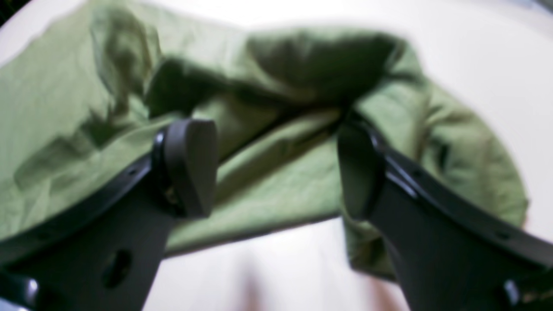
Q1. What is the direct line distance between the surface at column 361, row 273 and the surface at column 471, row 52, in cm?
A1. 26.6 cm.

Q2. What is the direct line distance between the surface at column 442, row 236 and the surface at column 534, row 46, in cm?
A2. 34.9 cm.

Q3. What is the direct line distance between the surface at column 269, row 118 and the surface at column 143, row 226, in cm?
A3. 15.3 cm.

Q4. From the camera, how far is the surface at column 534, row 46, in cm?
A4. 25.8 cm.

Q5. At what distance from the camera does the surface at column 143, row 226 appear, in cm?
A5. 7.0 cm.

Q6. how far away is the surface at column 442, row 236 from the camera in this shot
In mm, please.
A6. 56 mm.

